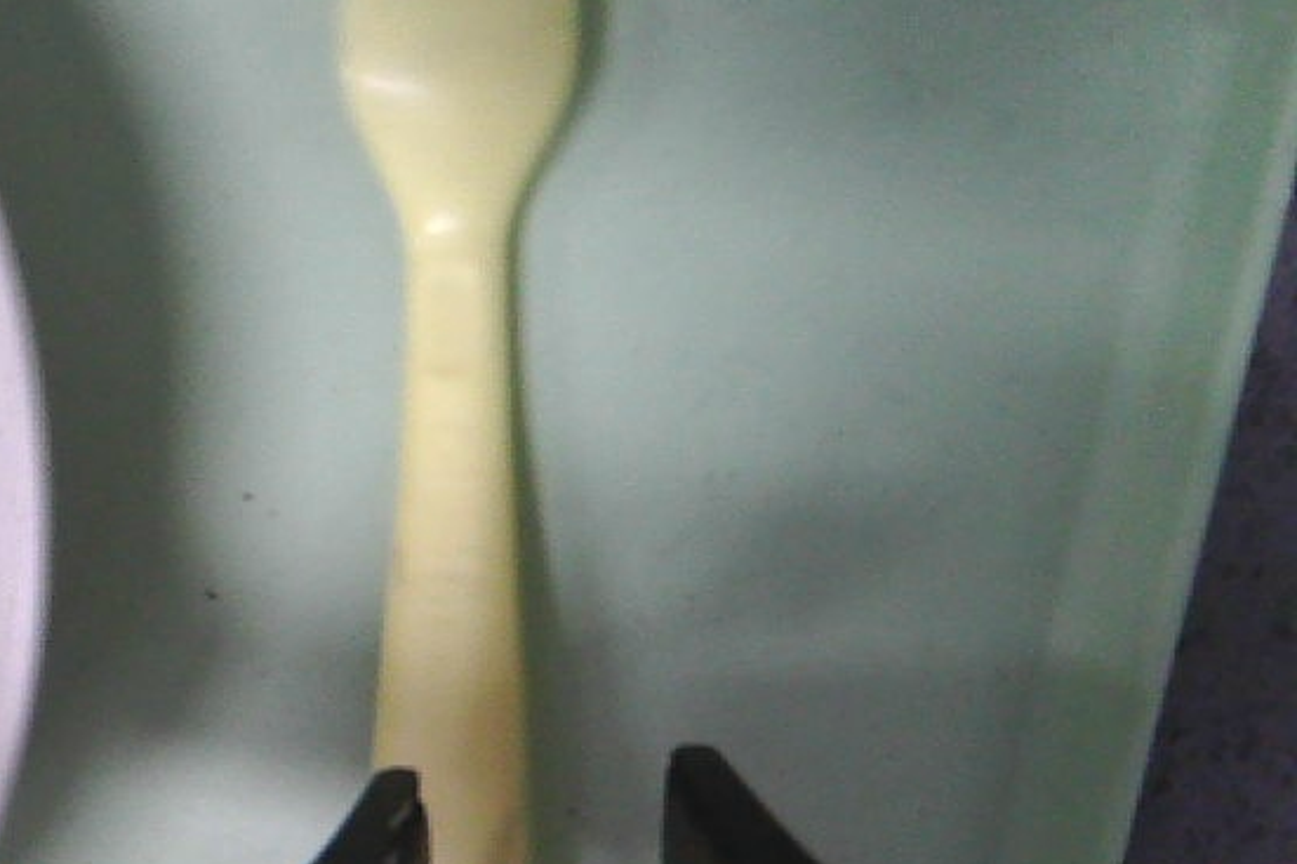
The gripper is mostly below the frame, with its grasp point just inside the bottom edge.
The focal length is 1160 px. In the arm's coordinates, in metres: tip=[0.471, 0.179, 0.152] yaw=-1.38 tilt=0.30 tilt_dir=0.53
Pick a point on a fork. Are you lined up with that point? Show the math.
Fork: pixel (453, 533)
Going straight down, the gripper lands at: (586, 767)
Offset right in the picture ~ -0.015 m
Offset up in the picture ~ 0.030 m
Picture right, in the arm's axes = (cos(yaw), sin(yaw)) = (cos(-1.38), sin(-1.38)) = (0.190, -0.982)
Picture up, in the arm's axes = (-sin(yaw), cos(yaw)) = (0.982, 0.190)
Move = offset right * picture right + offset up * picture up = -0.015 * (0.190, -0.982) + 0.030 * (0.982, 0.190) = (0.027, 0.020) m
Target = tip + move = (0.471, 0.179) + (0.027, 0.020) = (0.498, 0.199) m
Distance to move = sqrt(0.027**2 + 0.020**2) = 0.034 m
Lined up (within 0.02 m)? 0.034 >= 0.02, so no
